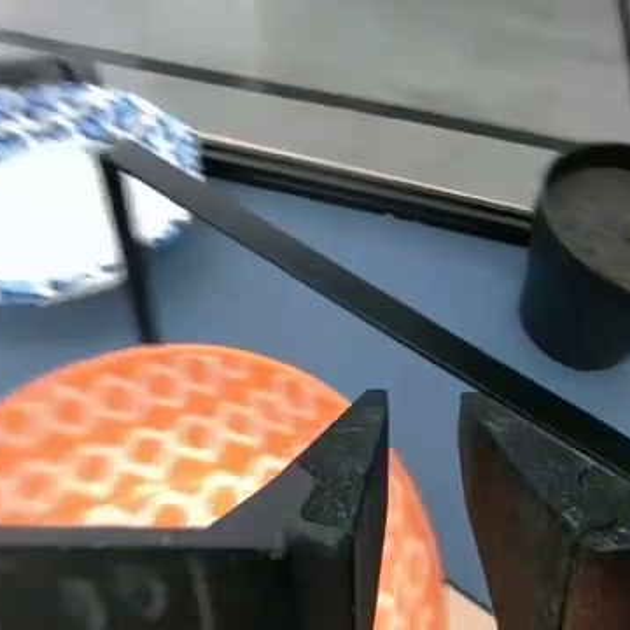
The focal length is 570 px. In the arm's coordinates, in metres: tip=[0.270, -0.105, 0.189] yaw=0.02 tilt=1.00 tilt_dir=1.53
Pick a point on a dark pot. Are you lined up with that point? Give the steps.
Dark pot: at (594, 322)
Where the gripper would land if lowered straight down: (356, 607)
Error right in the image ≈ 0.124 m
Error up in the image ≈ 0.135 m
Image right, in the arm's axes = (cos(yaw), sin(yaw)) = (cos(0.02), sin(0.02)) = (1.000, 0.020)
Image up, in the arm's axes = (-sin(yaw), cos(yaw)) = (-0.020, 1.000)
Move = error right * image right + error up * image up = 0.124 * (1.000, 0.020) + 0.135 * (-0.020, 1.000) = (0.121, 0.137) m
Target = tip + move = (0.270, -0.105) + (0.121, 0.137) = (0.391, 0.032) m
Length of the move = sqrt(0.121^2 + 0.137^2) = 0.183 m
Lined up (within 0.02 m)? 0.183 >= 0.02, so no
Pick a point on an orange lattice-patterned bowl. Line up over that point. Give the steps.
Orange lattice-patterned bowl: at (149, 434)
Where the gripper would land if lowered straight down: (356, 607)
Error right in the image ≈ -0.066 m
Error up in the image ≈ 0.013 m
Image right, in the arm's axes = (cos(yaw), sin(yaw)) = (cos(0.02), sin(0.02)) = (1.000, 0.020)
Image up, in the arm's axes = (-sin(yaw), cos(yaw)) = (-0.020, 1.000)
Move = error right * image right + error up * image up = -0.066 * (1.000, 0.020) + 0.013 * (-0.020, 1.000) = (-0.066, 0.012) m
Target = tip + move = (0.270, -0.105) + (-0.066, 0.012) = (0.204, -0.093) m
Length of the move = sqrt((-0.066)^2 + 0.012^2) = 0.067 m
Lined up already (within 0.02 m)? 0.067 >= 0.02, so no
